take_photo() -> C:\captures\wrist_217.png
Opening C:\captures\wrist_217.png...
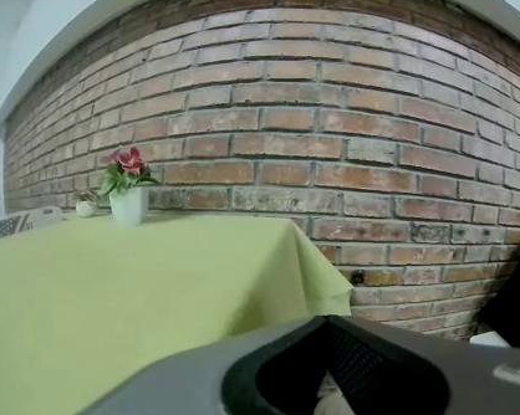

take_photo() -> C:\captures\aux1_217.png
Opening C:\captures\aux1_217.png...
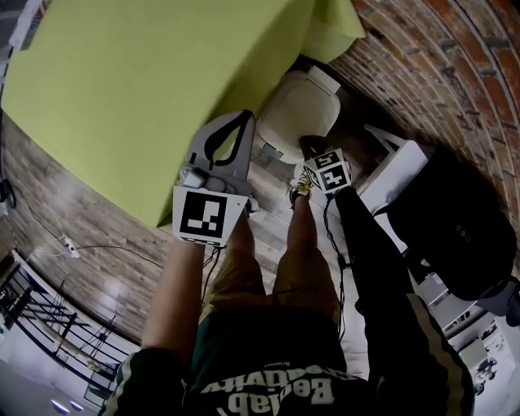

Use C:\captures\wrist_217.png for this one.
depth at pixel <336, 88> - 36 cm
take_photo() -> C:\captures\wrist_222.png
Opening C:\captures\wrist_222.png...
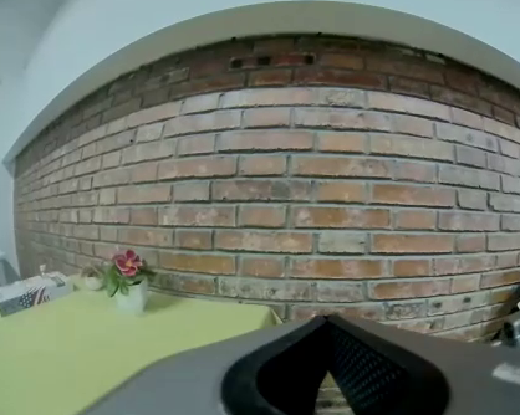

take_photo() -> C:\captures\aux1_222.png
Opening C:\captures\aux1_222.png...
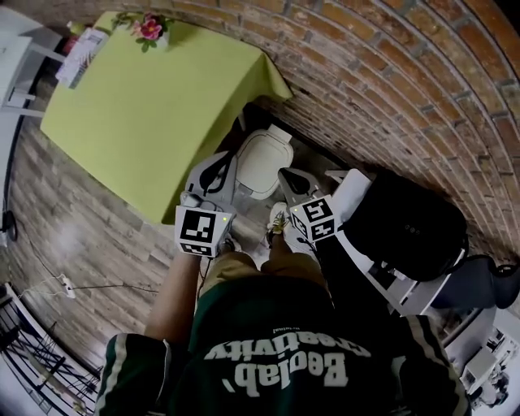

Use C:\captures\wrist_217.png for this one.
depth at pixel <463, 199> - 29 cm
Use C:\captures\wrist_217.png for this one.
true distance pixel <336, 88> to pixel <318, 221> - 30 cm
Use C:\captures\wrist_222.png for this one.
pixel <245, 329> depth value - 33 cm
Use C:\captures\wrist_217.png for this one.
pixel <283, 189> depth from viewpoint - 41 cm
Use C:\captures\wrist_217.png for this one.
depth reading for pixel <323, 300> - 37 cm
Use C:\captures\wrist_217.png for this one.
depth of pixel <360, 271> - 38 cm
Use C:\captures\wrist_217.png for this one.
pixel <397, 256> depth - 35 cm
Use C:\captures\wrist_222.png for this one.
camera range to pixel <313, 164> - 41 cm
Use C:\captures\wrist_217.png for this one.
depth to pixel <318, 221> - 39 cm
